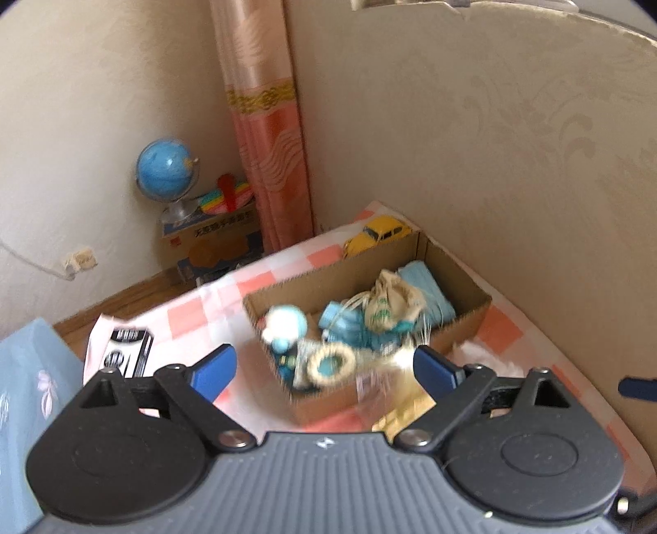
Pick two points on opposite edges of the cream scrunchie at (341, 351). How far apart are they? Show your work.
Actual size ≈ 4.9 cm
Opposite edges: (307, 376), (354, 352)
Size in the image = √((354 − 307)² + (376 − 352)²) = 53 px
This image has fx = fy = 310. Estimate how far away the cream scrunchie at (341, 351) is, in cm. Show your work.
Depth = focal length × actual size ÷ size in the image = 310 × 4.9 ÷ 53 = 28.7 cm
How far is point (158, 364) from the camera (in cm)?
33.9
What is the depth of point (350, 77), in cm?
48.0
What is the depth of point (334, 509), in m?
0.041
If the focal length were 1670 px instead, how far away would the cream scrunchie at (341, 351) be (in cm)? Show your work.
Depth = focal length × actual size ÷ size in the image = 1670 × 4.9 ÷ 53 = 154.4 cm
